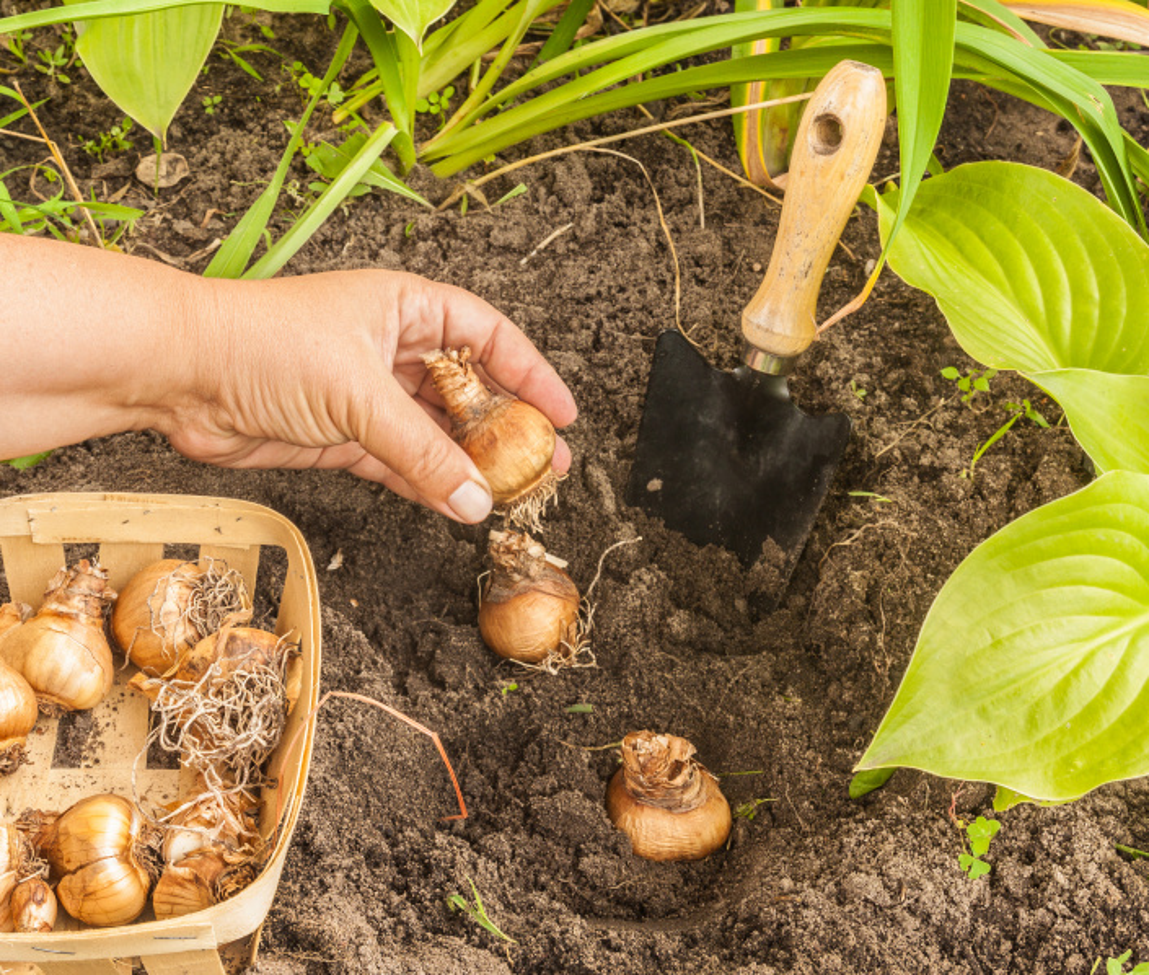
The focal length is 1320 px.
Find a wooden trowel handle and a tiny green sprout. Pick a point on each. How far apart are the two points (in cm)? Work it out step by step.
Wooden trowel handle: pixel (814, 211), depth ≈ 50.6 cm
Tiny green sprout: pixel (476, 912), depth ≈ 49.9 cm
Offset across the image ≈ 29.7 cm
Depth offset = 50.6 − 49.9 = 0.7 cm
Total distance = √(offset across the image² + depth offset²) = √(29.7² + 0.7²) = 29.7 cm
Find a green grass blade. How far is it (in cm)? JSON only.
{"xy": [266, 201], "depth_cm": 56.0}
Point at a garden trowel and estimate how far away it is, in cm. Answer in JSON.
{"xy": [748, 408], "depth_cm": 60.6}
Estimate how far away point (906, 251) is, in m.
0.518
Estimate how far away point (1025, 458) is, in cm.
58.9
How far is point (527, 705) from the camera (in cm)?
56.1
